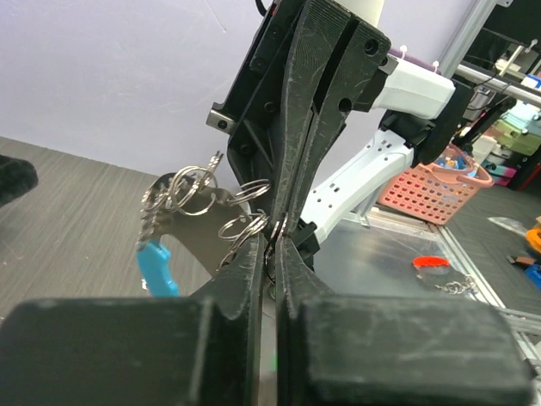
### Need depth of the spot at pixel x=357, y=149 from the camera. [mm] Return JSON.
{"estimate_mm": 786}

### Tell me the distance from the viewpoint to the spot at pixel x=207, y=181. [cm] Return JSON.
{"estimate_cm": 16.6}

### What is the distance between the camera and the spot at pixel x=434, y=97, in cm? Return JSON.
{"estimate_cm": 42.5}

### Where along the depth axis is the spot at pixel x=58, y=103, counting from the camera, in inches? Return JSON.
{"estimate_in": 26.6}

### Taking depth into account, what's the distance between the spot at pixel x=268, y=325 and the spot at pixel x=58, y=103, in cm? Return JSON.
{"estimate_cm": 59.7}

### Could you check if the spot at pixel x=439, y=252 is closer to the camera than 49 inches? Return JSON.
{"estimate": true}

